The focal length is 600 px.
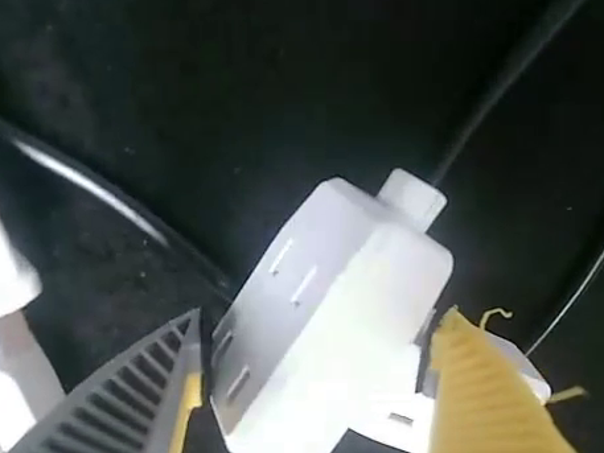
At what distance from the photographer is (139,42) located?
0.096 metres

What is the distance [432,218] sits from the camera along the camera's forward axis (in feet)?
0.373

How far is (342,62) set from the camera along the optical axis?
103mm

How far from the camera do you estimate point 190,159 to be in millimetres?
108

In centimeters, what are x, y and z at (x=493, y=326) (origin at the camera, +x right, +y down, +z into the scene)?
(4.4, 2.3, 14.2)

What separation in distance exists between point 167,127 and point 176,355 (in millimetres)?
42

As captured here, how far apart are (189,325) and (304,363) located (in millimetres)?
25

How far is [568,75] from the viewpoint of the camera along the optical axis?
11.3 cm

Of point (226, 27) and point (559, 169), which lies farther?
point (559, 169)

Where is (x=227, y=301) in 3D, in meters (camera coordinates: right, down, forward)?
(-0.016, 0.016, 0.126)

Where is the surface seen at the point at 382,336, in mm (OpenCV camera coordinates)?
(15, 21, 113)

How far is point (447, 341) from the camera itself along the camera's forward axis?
11.7 centimetres

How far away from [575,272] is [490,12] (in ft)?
0.208

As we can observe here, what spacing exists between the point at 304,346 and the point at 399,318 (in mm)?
19

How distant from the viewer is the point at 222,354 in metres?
0.121

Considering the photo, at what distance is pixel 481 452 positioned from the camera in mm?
90

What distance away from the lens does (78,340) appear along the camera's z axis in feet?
0.409

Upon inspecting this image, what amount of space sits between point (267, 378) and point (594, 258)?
0.252ft

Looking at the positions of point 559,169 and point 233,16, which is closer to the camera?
point 233,16

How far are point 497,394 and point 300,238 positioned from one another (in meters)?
0.044
